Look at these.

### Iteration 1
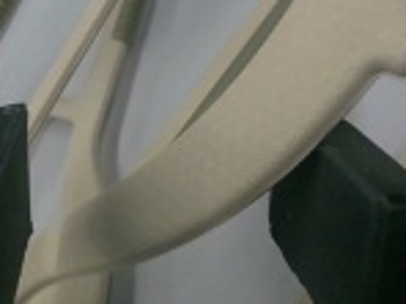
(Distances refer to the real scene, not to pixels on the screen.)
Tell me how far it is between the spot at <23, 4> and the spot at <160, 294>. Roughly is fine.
6 inches

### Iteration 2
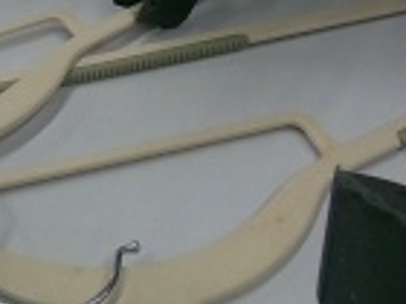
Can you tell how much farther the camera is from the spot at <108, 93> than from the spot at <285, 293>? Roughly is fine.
2 inches
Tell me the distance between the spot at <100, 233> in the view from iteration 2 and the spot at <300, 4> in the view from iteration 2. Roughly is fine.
7 inches
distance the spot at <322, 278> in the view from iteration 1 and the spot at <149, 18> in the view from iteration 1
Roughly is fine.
5 inches

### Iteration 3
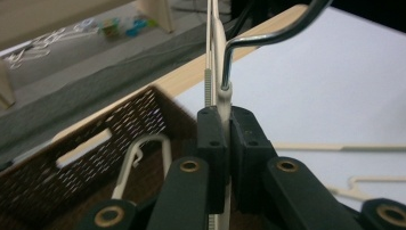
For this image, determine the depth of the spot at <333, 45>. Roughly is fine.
23 inches
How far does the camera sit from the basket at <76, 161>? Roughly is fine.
14 inches
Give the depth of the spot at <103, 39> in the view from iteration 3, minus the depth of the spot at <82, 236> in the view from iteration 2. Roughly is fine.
59 inches

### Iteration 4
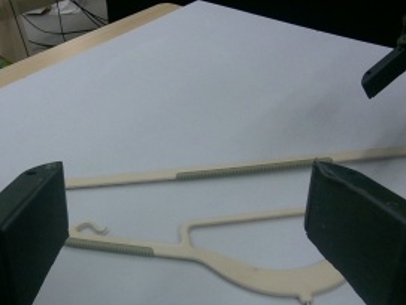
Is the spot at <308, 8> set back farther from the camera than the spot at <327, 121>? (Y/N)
Y

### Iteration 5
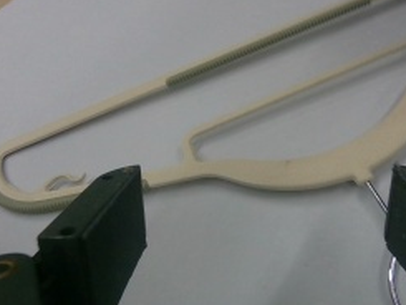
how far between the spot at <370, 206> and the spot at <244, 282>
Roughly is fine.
3 inches
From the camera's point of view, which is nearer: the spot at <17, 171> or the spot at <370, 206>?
the spot at <370, 206>

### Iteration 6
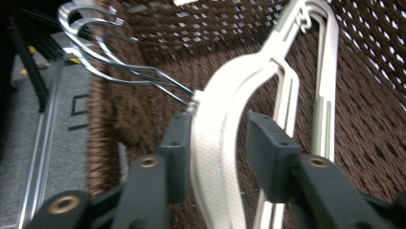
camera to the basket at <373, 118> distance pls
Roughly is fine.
8 inches
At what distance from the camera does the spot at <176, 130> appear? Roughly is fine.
4 inches
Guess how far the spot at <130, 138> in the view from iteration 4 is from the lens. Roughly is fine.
14 inches
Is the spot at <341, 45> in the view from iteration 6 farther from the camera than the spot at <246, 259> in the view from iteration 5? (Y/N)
Y
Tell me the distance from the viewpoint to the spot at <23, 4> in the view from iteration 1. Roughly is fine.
9 inches
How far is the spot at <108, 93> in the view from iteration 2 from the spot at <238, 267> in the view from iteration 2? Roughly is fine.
4 inches
